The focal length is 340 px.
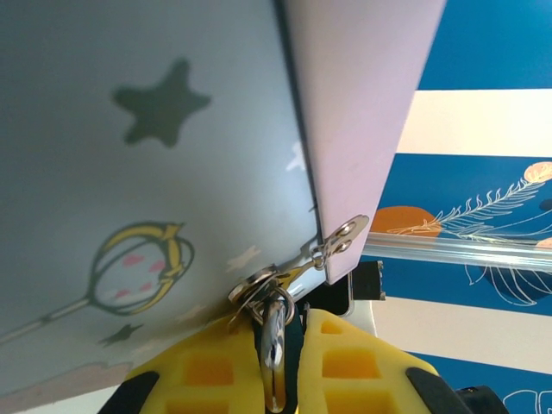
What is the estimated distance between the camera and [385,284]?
751 mm

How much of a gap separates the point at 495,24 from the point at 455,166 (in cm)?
24.2

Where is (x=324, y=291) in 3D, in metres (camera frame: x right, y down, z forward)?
(0.028, 0.050, 0.199)

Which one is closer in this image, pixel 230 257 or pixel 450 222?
pixel 230 257

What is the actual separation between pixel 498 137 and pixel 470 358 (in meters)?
0.41

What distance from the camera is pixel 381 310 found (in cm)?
71.5

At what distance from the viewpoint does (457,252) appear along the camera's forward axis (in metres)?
0.76

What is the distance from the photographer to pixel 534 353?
2.061 feet

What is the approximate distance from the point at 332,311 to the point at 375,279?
0.03 meters

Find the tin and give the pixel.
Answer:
[129,216]

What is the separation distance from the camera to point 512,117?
19.86 inches

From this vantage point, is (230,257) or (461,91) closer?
(230,257)

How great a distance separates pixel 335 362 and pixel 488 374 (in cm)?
71.8

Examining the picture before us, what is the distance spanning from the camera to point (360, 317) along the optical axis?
0.649ft

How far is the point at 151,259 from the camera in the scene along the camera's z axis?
5.4cm

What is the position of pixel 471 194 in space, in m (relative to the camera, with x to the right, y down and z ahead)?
(0.371, -0.023, 0.641)

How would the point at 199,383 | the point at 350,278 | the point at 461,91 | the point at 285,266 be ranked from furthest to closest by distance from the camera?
the point at 461,91 → the point at 350,278 → the point at 285,266 → the point at 199,383

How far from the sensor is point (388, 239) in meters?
0.79
